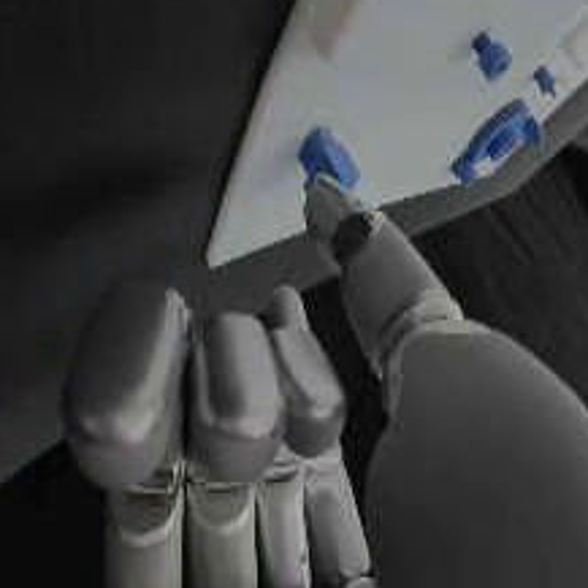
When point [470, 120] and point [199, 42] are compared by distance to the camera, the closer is point [199, 42].
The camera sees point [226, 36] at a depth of ten centimetres.
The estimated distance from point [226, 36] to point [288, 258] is seventeen centimetres.
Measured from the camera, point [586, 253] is one hundred seventy-two centimetres away.
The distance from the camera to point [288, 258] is twenty-seven centimetres.
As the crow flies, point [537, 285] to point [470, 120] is one hundred thirty-nine centimetres.
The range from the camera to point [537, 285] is one hundred twenty-eight centimetres.
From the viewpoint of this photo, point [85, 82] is nine centimetres away.
